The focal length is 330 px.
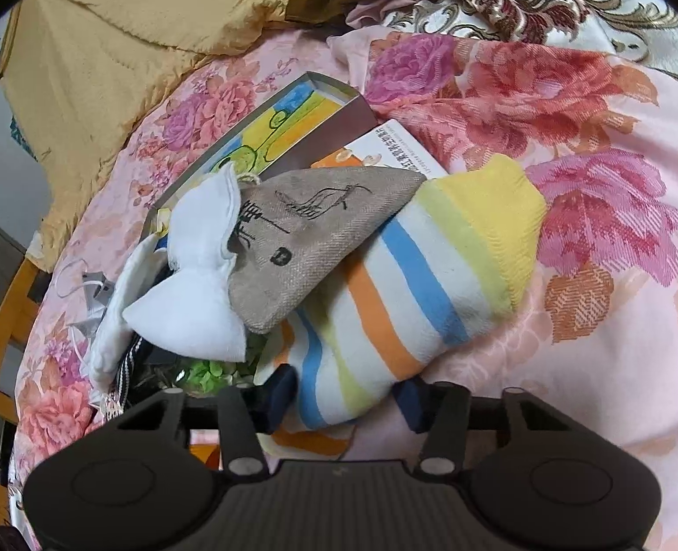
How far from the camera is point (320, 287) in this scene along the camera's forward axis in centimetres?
15.2

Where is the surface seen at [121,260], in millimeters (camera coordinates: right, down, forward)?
(-359, -30, 454)

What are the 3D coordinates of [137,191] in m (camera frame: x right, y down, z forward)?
(-0.411, -0.177, 0.561)

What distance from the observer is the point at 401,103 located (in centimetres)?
29.1

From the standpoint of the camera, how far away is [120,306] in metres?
0.176

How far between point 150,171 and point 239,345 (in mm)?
603

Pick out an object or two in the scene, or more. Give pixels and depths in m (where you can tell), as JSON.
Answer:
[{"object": "floral bed sheet", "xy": [602, 383], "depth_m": 0.088}, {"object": "yellow blanket", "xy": [118, 53]}, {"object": "white padded cloth", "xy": [197, 286], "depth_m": 0.177}, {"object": "striped sock", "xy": [409, 286], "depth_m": 0.126}, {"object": "grey-brown linen pouch", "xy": [320, 233], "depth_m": 0.140}]

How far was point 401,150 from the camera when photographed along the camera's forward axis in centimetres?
20.6

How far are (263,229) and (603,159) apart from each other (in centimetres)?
18.5

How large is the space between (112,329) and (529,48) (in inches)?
13.58

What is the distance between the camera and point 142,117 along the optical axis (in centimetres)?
62.1

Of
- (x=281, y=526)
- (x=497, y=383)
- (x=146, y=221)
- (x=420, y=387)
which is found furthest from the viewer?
(x=146, y=221)

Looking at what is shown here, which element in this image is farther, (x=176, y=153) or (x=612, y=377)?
(x=176, y=153)

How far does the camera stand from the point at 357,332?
5.23 inches

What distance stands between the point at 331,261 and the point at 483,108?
170mm

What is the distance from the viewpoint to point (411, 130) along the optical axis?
0.801 feet

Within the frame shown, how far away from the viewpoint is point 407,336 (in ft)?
0.399

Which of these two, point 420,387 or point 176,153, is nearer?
point 420,387
